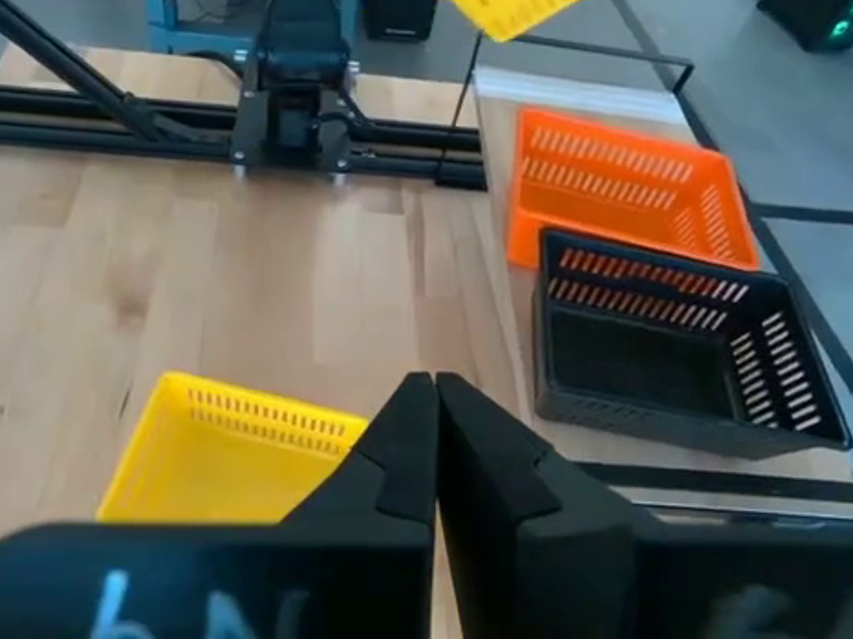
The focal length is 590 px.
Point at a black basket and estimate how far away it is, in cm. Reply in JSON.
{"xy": [674, 345], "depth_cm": 36.6}
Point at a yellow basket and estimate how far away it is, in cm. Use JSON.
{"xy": [235, 449], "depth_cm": 44.9}
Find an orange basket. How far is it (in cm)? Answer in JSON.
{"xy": [626, 187], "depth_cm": 43.6}
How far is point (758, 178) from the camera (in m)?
2.304
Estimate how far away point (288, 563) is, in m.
0.033
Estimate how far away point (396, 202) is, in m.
0.652
